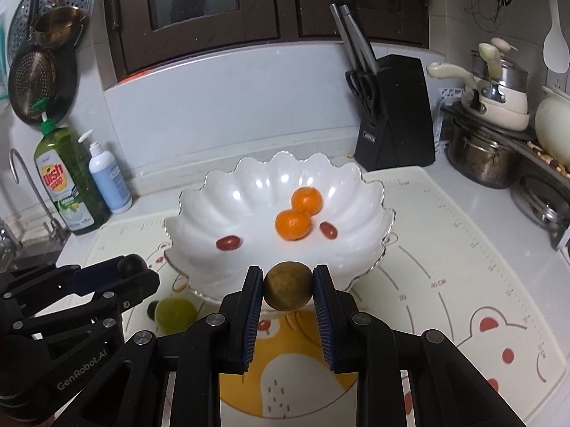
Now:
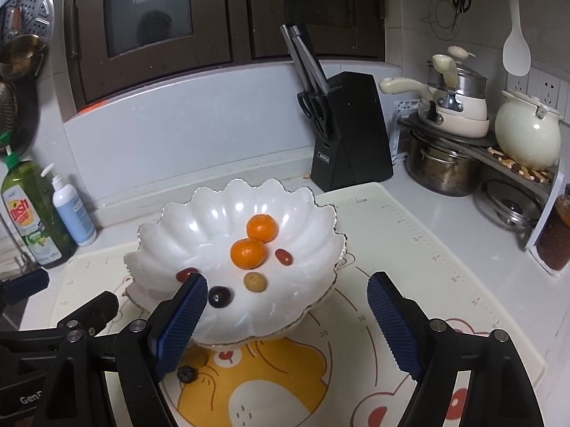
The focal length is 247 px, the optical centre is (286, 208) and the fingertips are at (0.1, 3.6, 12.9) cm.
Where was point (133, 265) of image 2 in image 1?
[173, 230]
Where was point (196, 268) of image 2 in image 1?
[238, 236]
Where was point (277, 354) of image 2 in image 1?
[315, 327]
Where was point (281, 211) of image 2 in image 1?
[327, 185]
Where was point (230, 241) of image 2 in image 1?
[274, 211]
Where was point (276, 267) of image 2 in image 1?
[320, 240]
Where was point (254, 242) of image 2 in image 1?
[301, 213]
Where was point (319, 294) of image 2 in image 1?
[365, 268]
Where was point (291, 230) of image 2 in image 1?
[337, 204]
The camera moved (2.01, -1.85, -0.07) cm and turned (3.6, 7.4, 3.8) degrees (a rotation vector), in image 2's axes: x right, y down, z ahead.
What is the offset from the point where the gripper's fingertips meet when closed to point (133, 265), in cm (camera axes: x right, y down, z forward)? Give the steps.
Match in image 1: (173, 230)
Lens distortion: too large to triangulate
Estimated depth ≈ 26.9 cm
Right of the camera ≈ -19.9 cm
Down from the camera ≈ 7.4 cm
From the fingertips = (right, down, depth) − fingertips = (-19.9, 7.4, 26.9) − (0.1, 3.6, 12.9) = (-20.0, 3.8, 14.0) cm
Between the fingers? no
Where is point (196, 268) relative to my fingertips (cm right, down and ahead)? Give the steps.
Match in image 1: (238, 236)
Lens distortion: too large to triangulate
Estimated depth ≈ 33.6 cm
Right of the camera ≈ -13.2 cm
Down from the camera ≈ 8.8 cm
From the fingertips = (right, down, depth) − fingertips = (-13.2, 8.8, 33.6) − (0.1, 3.6, 12.9) = (-13.3, 5.2, 20.7) cm
Between the fingers? no
